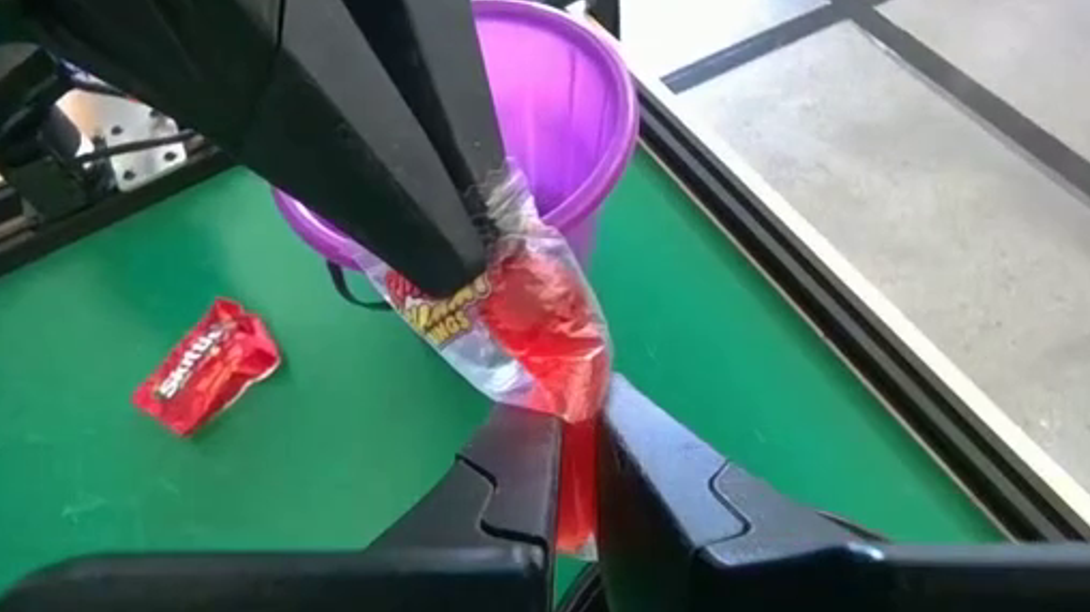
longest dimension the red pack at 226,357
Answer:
7.7 cm.
